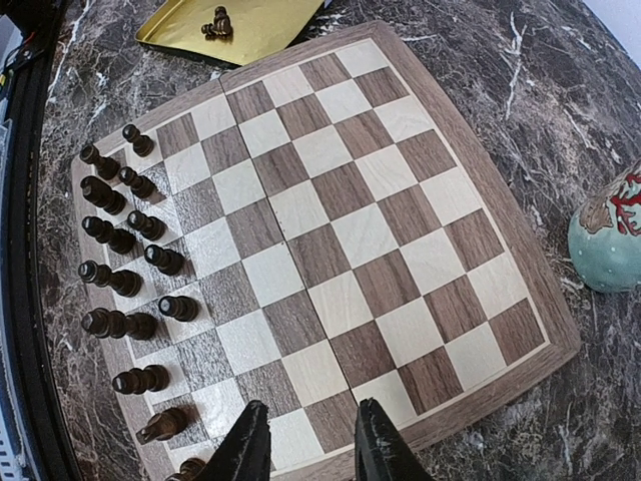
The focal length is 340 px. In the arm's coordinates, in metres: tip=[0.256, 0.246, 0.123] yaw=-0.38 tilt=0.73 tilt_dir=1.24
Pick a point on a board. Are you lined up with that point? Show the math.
Board: at (355, 239)
Going straight down, the gripper lands at: (320, 381)
Offset right in the image ≈ 0.021 m
Offset up in the image ≈ 0.079 m
Image right, in the arm's axes = (cos(yaw), sin(yaw)) = (cos(-0.38), sin(-0.38)) = (0.929, -0.371)
Image up, in the arm's axes = (-sin(yaw), cos(yaw)) = (0.371, 0.929)
Move = offset right · image right + offset up · image up = 0.021 · (0.929, -0.371) + 0.079 · (0.371, 0.929) = (0.049, 0.066) m
Goal = tip + move = (0.256, 0.246) + (0.049, 0.066) = (0.305, 0.312) m
Length of the move = √(0.049² + 0.066²) = 0.082 m
Lined up (within 0.02 m)? 0.082 ≥ 0.02, so no
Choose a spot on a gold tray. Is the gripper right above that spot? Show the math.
Gold tray: at (265, 25)
Going straight down, the gripper lands at: (320, 381)
Offset right in the image ≈ -0.047 m
Offset up in the image ≈ 0.302 m
Image right, in the arm's axes = (cos(yaw), sin(yaw)) = (cos(-0.38), sin(-0.38)) = (0.929, -0.371)
Image up, in the arm's axes = (-sin(yaw), cos(yaw)) = (0.371, 0.929)
Move = offset right · image right + offset up · image up = -0.047 · (0.929, -0.371) + 0.302 · (0.371, 0.929) = (0.068, 0.298) m
Goal = tip + move = (0.256, 0.246) + (0.068, 0.298) = (0.324, 0.544) m
Length of the move = √(0.068² + 0.298²) = 0.306 m
Lined up (within 0.02 m)? 0.306 ≥ 0.02, so no
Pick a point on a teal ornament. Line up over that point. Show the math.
Teal ornament: at (604, 232)
Going straight down, the gripper lands at: (320, 381)
Offset right in the image ≈ 0.185 m
Offset up in the image ≈ 0.074 m
Image right, in the arm's axes = (cos(yaw), sin(yaw)) = (cos(-0.38), sin(-0.38)) = (0.929, -0.371)
Image up, in the arm's axes = (-sin(yaw), cos(yaw)) = (0.371, 0.929)
Move = offset right · image right + offset up · image up = 0.185 · (0.929, -0.371) + 0.074 · (0.371, 0.929) = (0.199, 0.000) m
Goal = tip + move = (0.256, 0.246) + (0.199, 0.000) = (0.455, 0.246) m
Length of the move = √(0.199² + 0.000²) = 0.199 m
Lined up already (within 0.02 m)? 0.199 ≥ 0.02, so no
